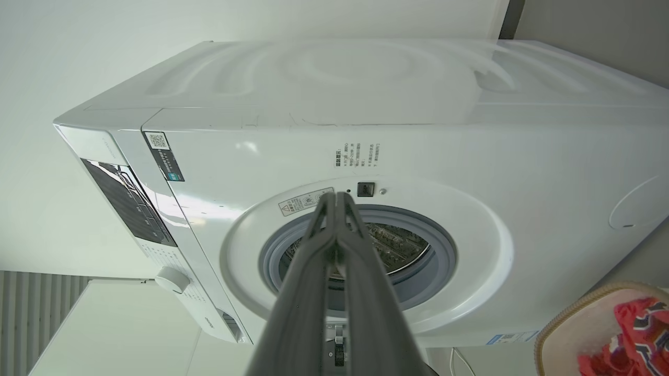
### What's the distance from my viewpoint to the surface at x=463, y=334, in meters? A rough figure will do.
0.59 m

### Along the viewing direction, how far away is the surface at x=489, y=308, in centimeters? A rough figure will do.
50 cm

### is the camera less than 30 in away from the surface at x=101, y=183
yep

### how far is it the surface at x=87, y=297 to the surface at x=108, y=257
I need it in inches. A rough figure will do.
9 in

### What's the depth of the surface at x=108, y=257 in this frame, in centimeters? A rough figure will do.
130 cm

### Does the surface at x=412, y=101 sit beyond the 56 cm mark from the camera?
nope

